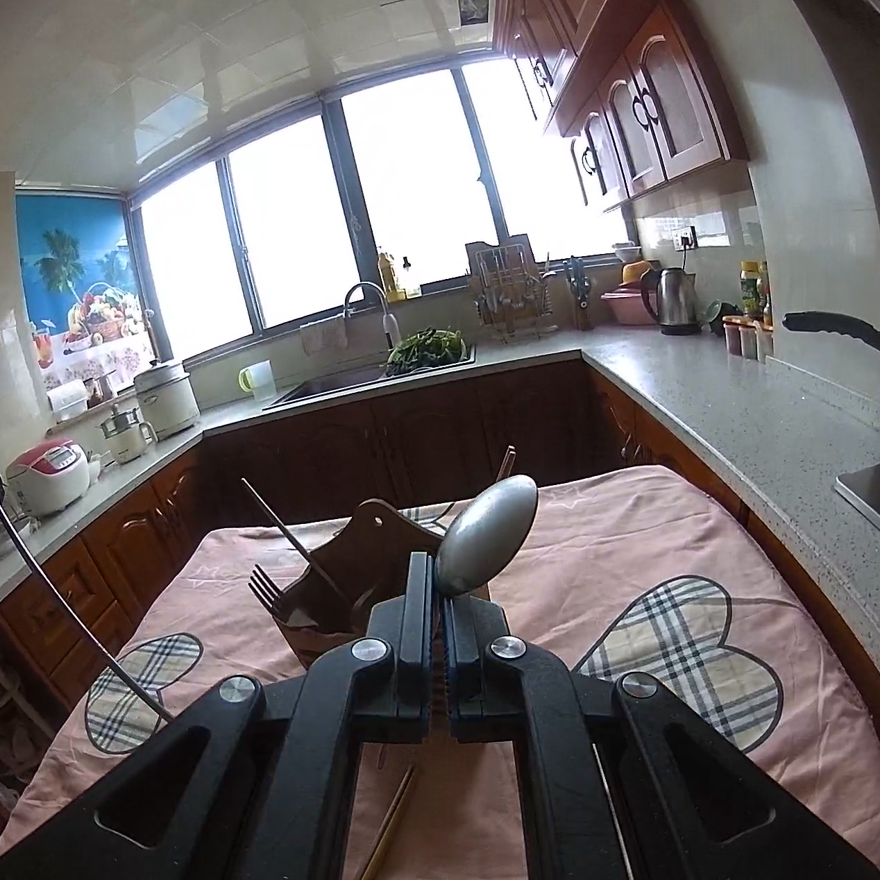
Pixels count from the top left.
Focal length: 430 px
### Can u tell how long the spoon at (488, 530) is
1.5 in

